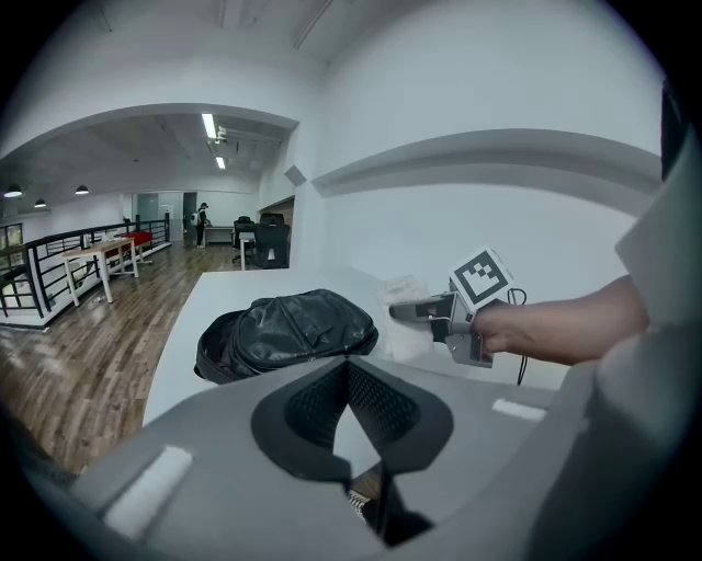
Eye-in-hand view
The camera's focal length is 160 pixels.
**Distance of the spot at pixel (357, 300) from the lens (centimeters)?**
68.7 centimeters

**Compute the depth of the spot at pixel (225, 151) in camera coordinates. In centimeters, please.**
304.1 centimeters

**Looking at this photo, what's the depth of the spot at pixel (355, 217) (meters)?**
1.212 meters

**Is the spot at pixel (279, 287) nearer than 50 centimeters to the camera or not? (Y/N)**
N

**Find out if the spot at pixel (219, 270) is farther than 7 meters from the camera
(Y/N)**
N

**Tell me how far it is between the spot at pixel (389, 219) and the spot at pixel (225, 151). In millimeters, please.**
4878 millimeters

